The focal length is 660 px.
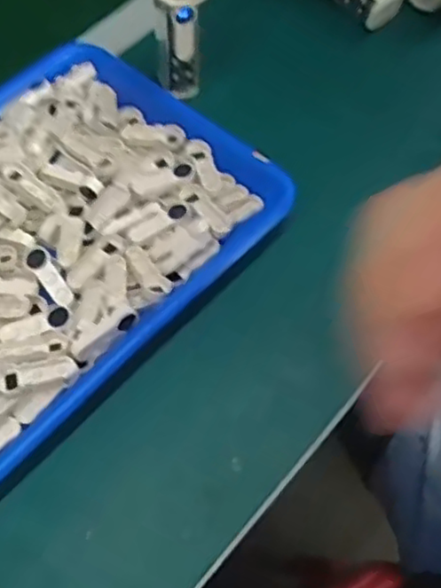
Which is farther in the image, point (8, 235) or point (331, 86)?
point (331, 86)

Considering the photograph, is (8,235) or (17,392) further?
(8,235)

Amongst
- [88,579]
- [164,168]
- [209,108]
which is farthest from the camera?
[209,108]

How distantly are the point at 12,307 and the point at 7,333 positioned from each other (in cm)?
1.8

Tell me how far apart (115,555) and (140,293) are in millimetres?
172

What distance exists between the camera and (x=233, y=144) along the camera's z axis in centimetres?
50.8

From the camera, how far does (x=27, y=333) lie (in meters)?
0.435

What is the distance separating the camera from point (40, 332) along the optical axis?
1.429 feet

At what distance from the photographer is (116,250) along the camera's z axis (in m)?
0.473

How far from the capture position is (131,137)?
51.6 cm

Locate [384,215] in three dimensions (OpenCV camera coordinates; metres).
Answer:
(0.050, -0.024, 0.207)

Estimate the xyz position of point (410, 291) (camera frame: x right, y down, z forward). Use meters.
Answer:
(0.061, -0.001, 0.221)

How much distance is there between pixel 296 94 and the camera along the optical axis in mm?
760

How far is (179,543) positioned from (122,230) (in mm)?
220

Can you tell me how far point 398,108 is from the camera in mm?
758

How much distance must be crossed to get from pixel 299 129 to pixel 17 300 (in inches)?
18.61

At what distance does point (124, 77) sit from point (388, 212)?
0.410 metres

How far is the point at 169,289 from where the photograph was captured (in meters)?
0.468

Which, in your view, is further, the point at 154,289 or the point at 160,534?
the point at 154,289

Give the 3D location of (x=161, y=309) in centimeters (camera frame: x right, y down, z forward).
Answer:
(-4.1, 1.0, 44.9)

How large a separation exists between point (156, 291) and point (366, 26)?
355 millimetres

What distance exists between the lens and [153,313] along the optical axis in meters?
0.447

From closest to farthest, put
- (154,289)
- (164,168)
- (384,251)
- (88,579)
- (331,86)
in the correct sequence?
(384,251) → (88,579) → (154,289) → (164,168) → (331,86)
